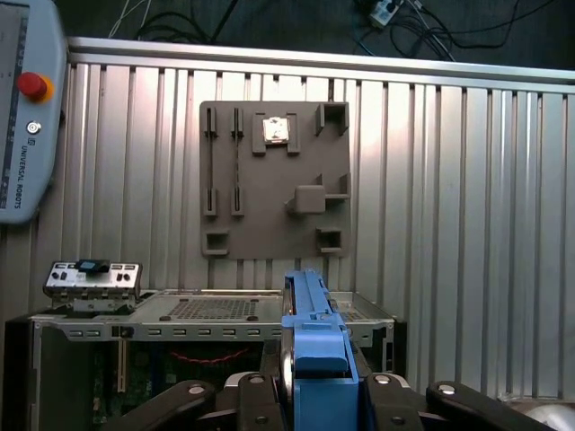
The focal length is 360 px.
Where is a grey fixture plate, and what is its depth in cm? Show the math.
Location: (270, 180)
Opposite edges: (275, 101), (275, 259)
Size in pixels = 259 - 101 = 158 px
Real size ≈ 21.7 cm
Distance = focal length · real size / size in pixels = 360 · 21.7 / 158 = 49.4 cm
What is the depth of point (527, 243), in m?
0.52
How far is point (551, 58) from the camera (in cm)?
143.5
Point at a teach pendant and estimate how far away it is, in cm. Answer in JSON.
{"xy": [27, 108], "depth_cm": 44.4}
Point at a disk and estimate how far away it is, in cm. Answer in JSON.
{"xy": [314, 345], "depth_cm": 12.0}
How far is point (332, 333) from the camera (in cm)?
12.6
